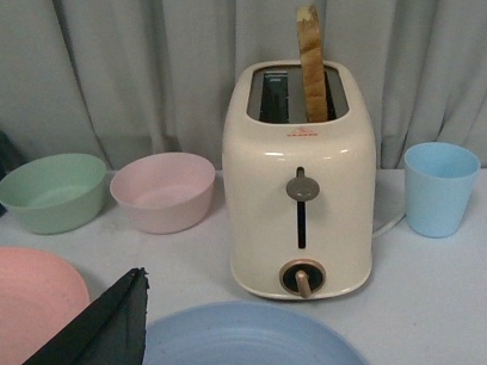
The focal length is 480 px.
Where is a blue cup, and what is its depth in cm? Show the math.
Location: (443, 197)
Edge pixels: (442, 143), (442, 236)
Apparent span = 236 - 143 = 93 px
Real span ~ 10.0 cm
Distance = focal length * real span / apparent span = 480 * 10.0 / 93 = 51.6 cm
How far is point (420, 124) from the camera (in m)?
0.569
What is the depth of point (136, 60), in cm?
52.1
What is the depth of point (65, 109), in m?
0.568
